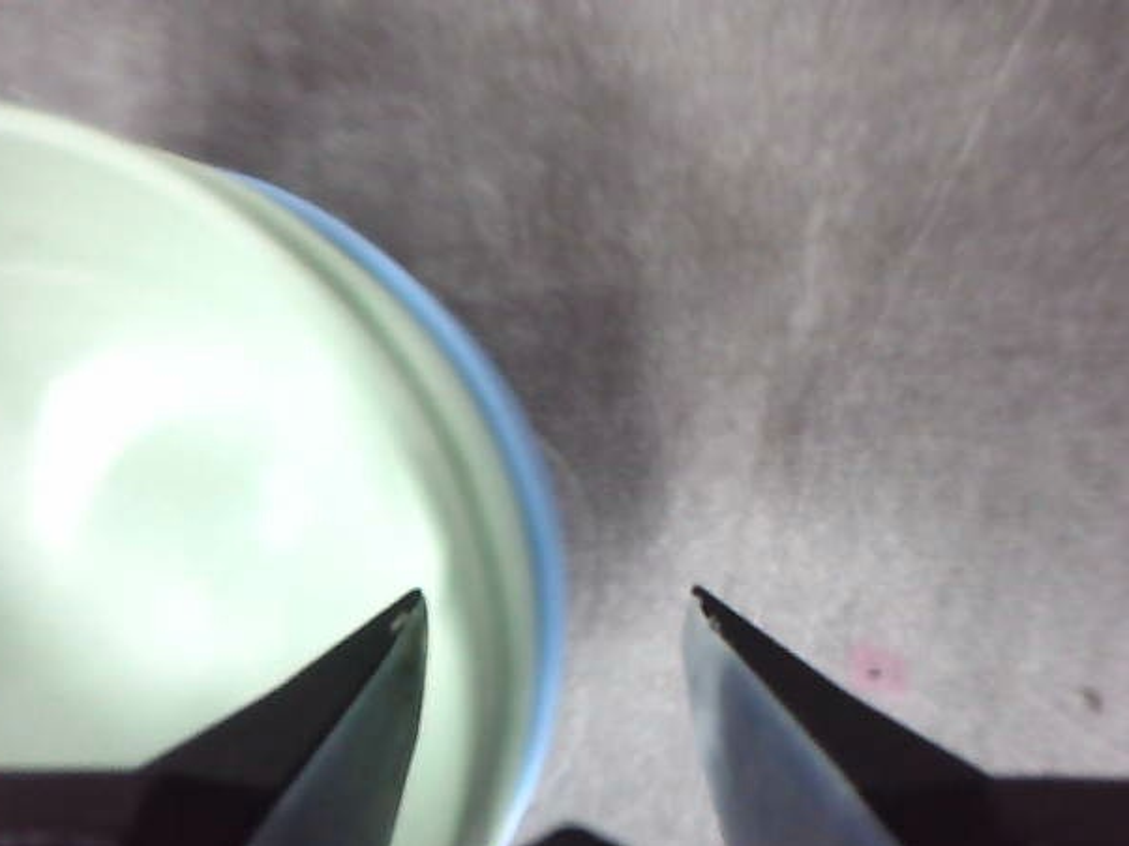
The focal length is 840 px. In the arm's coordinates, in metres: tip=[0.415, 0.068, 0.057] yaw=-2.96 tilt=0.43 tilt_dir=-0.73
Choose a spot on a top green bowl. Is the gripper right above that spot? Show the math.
Top green bowl: at (169, 469)
Where the gripper would land: (564, 605)
Offset right in the picture ~ -0.085 m
Offset up in the picture ~ 0.019 m
Picture right, in the arm's axes = (cos(yaw), sin(yaw)) = (cos(-2.96), sin(-2.96)) = (-0.984, -0.181)
Picture up, in the arm's axes = (-sin(yaw), cos(yaw)) = (0.181, -0.984)
Move = offset right * picture right + offset up * picture up = -0.085 * (-0.984, -0.181) + 0.019 * (0.181, -0.984) = (0.087, -0.003) m
Goal = tip + move = (0.415, 0.068) + (0.087, -0.003) = (0.502, 0.065) m
Length of the move = sqrt(0.087**2 + (-0.003)**2) = 0.087 m
Lined up (within 0.02 m)? 0.087 >= 0.02, so no
